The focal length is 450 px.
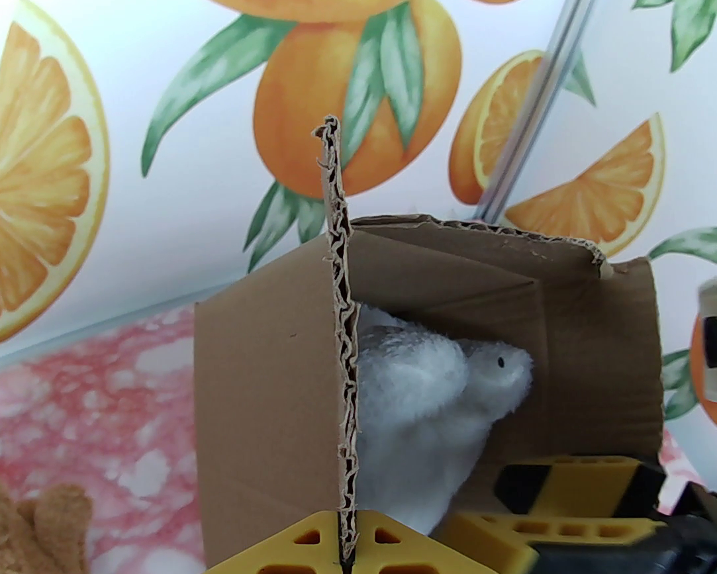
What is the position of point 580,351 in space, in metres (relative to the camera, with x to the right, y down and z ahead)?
(0.111, 0.031, 0.200)

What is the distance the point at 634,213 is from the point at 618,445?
1.618ft

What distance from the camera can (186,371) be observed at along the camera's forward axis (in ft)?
1.39

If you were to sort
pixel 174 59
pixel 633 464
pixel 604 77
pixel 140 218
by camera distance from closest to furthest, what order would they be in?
pixel 633 464 → pixel 174 59 → pixel 140 218 → pixel 604 77

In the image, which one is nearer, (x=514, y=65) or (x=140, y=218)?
(x=140, y=218)

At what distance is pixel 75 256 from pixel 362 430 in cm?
36.7

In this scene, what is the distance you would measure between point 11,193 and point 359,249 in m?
0.34

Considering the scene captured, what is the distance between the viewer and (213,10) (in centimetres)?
29.5

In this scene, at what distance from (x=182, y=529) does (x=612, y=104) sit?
72.5cm

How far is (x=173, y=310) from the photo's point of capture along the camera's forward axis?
1.554ft

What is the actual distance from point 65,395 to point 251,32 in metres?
0.39

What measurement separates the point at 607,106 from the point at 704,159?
0.17 metres

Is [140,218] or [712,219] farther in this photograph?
[712,219]

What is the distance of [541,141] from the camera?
25.26 inches

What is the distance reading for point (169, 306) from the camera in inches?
18.82

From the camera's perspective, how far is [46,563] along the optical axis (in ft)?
0.65

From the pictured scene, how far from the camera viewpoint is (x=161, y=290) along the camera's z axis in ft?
1.57

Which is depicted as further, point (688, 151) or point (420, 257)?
point (688, 151)

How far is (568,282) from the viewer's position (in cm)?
20.6

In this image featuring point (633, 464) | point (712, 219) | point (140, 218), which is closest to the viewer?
point (633, 464)

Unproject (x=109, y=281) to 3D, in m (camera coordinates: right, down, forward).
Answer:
(-0.268, -0.009, 0.426)

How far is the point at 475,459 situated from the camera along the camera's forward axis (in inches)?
8.66

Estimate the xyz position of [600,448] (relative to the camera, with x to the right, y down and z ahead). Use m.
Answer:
(0.120, 0.078, 0.184)
